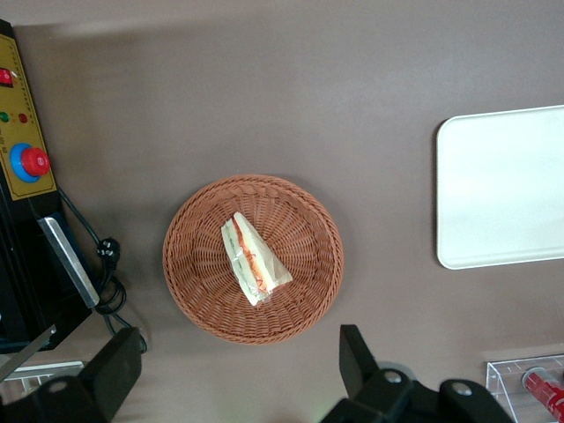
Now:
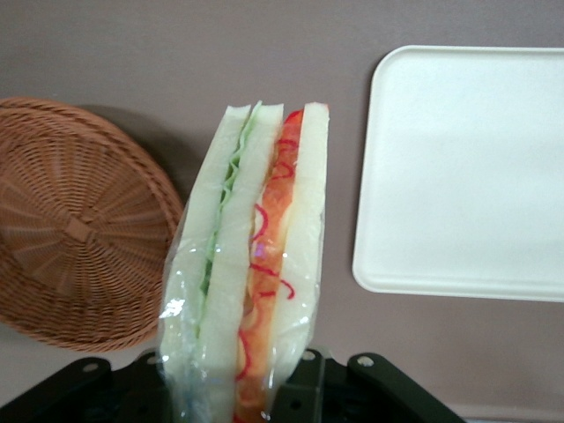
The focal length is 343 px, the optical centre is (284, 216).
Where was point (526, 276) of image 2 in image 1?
[548, 244]
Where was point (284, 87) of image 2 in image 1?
[384, 149]
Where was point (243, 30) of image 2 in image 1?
[358, 119]
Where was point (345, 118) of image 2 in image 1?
[422, 162]
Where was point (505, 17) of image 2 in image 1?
[506, 95]
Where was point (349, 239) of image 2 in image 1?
[432, 237]
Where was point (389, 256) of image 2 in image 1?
[459, 245]
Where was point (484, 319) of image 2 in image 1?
[527, 279]
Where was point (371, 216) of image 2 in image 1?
[445, 219]
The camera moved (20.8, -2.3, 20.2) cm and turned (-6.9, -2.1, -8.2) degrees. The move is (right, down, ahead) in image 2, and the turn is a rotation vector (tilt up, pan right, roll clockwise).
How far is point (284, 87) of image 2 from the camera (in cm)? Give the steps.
In image 1: (384, 149)
Lens distortion: small
Without the rotation = (384, 149) rotated by (6.9, 2.1, 8.2) degrees = (413, 121)
Disparity in x = 413 − 284 = 129 px
Pixels from centre = 413 − 284 = 129 px
Depth = (focal length × move right − pixels from centre × move ahead) / disparity = (343 × 20.8 − 129 × 20.2) / 129 = (7134.4 − 2605.8) / 129 = 4528.6 / 129 = 35.1 cm
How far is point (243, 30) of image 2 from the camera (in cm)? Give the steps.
In image 1: (358, 119)
Lens distortion: small
Without the rotation = (358, 119) rotated by (6.9, 2.1, 8.2) degrees = (391, 85)
Disparity in x = 391 − 243 = 148 px
Pixels from centre = 391 − 284 = 107 px
Depth = (focal length × move right − pixels from centre × move ahead) / disparity = (343 × 20.8 − 107 × 20.2) / 148 = (7134.4 − 2161.4) / 148 = 4973 / 148 = 33.6 cm
